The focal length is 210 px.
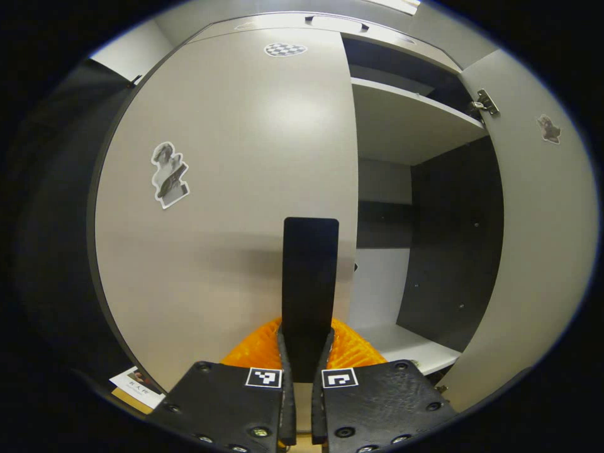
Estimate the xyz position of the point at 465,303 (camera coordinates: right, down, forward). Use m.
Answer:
(0.269, 0.143, 0.226)

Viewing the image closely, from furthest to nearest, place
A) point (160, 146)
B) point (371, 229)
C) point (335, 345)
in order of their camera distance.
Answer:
1. point (371, 229)
2. point (160, 146)
3. point (335, 345)

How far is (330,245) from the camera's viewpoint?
97mm

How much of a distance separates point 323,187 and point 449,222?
0.304m

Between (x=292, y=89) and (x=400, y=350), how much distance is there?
466 mm

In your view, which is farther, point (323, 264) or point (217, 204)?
point (217, 204)

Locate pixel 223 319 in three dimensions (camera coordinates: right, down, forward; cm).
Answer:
(-5.8, 7.6, 12.4)

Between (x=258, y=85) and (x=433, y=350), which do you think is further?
(x=433, y=350)

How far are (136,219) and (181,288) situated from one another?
7.2cm

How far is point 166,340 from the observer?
0.120m

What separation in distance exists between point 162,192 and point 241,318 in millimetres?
119

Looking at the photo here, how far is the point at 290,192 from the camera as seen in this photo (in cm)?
12.8

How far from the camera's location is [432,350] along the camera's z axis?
0.243 meters

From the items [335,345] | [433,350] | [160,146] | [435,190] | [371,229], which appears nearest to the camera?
[335,345]

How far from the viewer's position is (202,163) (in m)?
0.125

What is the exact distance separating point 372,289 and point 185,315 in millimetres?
404

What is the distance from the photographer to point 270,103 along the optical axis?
0.128 meters

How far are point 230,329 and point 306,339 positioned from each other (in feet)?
0.204

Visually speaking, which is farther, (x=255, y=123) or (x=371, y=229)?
(x=371, y=229)

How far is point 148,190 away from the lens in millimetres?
121

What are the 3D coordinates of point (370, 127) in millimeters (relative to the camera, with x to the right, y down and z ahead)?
(101, -169, 254)

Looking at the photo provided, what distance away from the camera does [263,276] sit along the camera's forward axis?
0.415 feet

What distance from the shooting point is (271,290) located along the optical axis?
0.416ft
